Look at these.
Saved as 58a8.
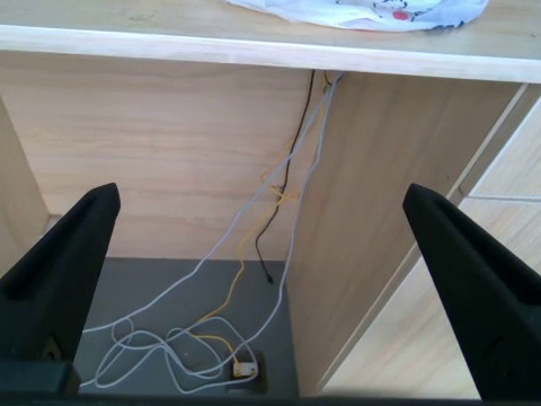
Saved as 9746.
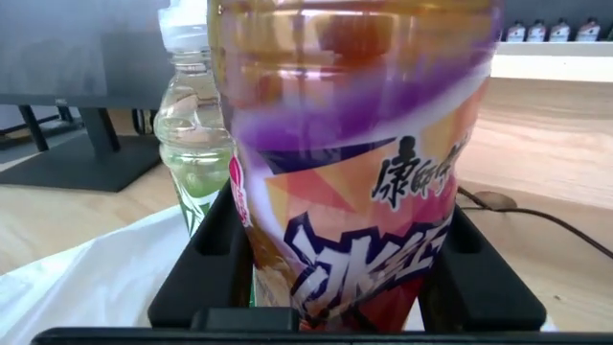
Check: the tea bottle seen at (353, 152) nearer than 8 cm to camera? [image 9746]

yep

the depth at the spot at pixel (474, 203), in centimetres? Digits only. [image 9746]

37.7

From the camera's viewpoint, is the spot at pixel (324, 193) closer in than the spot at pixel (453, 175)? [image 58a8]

nope

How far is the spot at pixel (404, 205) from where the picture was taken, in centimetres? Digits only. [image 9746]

6.7

